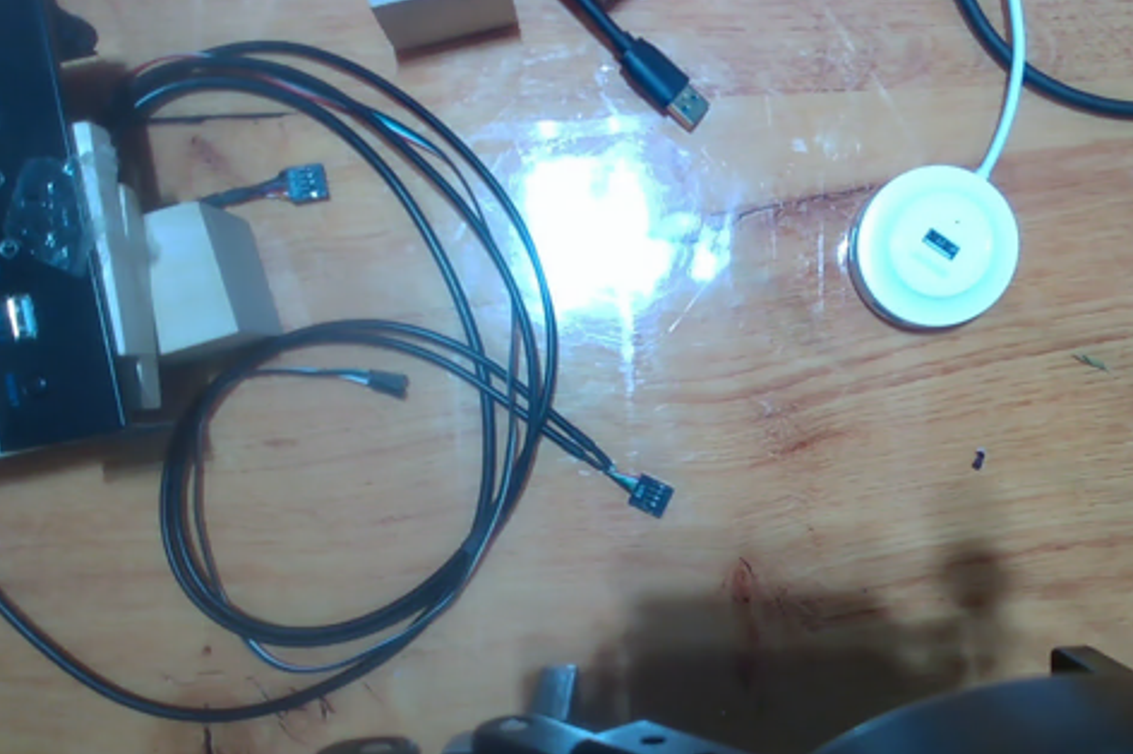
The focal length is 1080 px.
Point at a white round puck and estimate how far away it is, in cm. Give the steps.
Position in the image: (932, 236)
Opposite edges: (850, 247), (1018, 247)
Size in the image = 1018 - 850 = 168 px
True size: about 6.1 cm
Depth = focal length * true size / size in the image = 1080 * 6.1 / 168 = 39.2 cm
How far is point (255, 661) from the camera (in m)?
0.430
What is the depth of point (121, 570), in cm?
42.9
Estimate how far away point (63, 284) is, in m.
0.343
